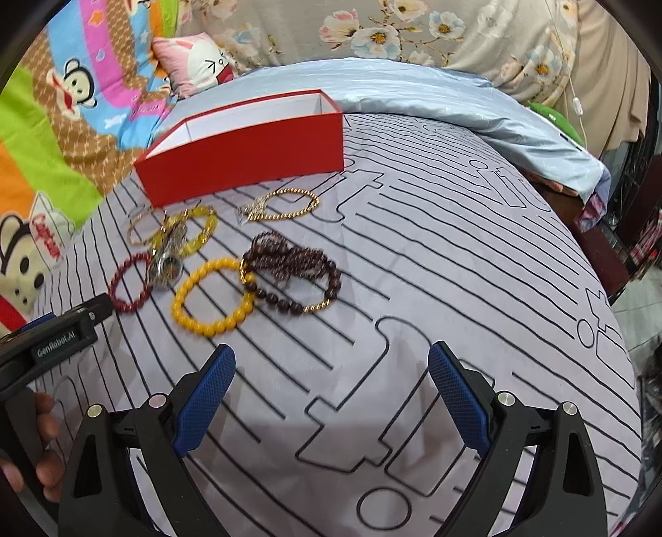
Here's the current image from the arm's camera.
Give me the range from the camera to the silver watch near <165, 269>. 0.166 meters
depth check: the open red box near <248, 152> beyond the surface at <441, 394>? Yes
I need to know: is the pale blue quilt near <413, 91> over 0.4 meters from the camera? Yes
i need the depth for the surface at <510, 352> 0.125 meters
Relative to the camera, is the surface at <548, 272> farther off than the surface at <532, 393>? Yes
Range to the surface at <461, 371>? 0.084 meters
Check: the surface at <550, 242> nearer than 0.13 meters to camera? No
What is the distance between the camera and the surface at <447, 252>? 0.178 meters
